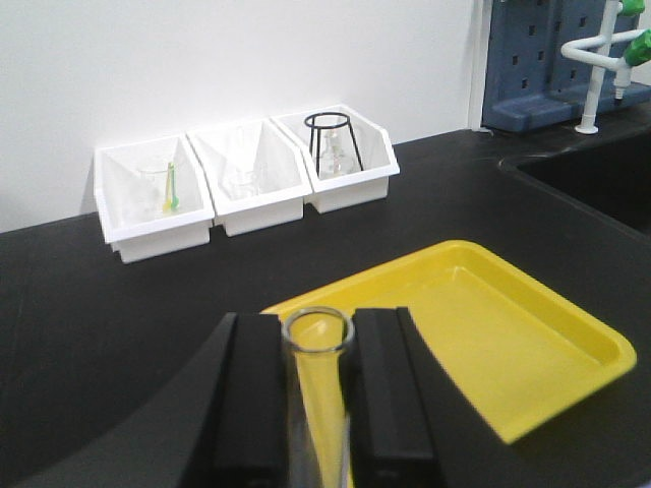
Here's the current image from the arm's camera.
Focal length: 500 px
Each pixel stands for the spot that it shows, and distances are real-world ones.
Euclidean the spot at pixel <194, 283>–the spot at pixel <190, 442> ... 0.635 meters
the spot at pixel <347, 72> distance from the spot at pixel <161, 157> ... 0.380 meters
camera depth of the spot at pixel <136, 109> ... 0.841 meters
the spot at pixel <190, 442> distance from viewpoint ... 0.069 meters
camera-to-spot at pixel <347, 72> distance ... 0.958 meters
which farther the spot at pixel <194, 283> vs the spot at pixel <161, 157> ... the spot at pixel <161, 157>
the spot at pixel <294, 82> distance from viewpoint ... 0.928 meters
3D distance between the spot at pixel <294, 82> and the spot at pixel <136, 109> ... 0.282 meters
